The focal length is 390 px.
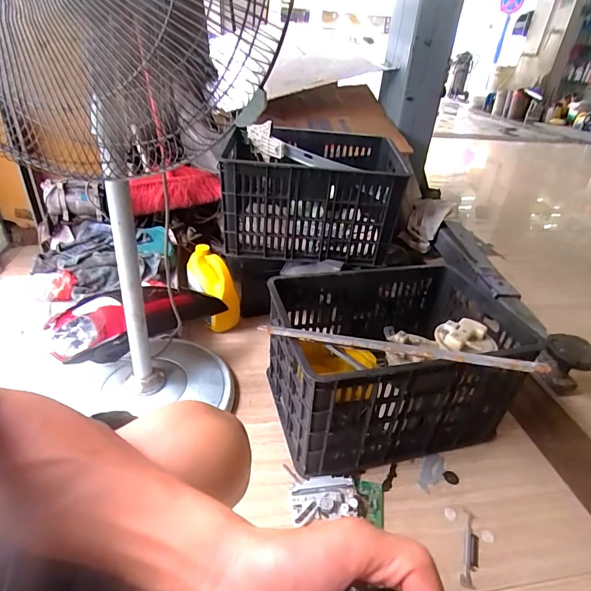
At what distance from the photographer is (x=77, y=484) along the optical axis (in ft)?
0.804

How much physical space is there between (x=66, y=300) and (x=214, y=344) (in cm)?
38.7

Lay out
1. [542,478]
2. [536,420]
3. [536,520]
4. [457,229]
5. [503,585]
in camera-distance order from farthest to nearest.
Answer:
[457,229]
[536,420]
[542,478]
[536,520]
[503,585]

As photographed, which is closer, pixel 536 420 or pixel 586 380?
pixel 536 420

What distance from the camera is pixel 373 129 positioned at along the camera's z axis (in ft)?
5.114

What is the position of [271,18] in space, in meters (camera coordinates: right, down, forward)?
(-0.025, -0.291, 0.409)

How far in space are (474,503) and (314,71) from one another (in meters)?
1.596

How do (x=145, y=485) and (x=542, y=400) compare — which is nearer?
(x=145, y=485)

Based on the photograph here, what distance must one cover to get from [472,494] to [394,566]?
706 mm

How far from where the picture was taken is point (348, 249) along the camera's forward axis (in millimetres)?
1113

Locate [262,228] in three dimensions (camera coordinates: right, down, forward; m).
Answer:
(-0.088, -0.178, 1.035)

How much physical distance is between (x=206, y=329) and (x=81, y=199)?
20.82 inches

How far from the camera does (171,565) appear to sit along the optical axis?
0.210 m

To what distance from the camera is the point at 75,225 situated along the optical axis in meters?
1.163

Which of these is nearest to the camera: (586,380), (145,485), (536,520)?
(145,485)

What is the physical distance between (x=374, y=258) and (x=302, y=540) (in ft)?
3.190

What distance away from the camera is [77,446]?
10.33 inches

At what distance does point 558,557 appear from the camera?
679 millimetres

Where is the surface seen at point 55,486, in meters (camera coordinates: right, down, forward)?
(-0.153, 0.122, 0.248)

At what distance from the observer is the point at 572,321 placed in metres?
1.307

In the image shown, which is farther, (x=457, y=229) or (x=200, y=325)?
(x=457, y=229)

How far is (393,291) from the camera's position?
1.074m

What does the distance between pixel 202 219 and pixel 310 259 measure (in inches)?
20.98
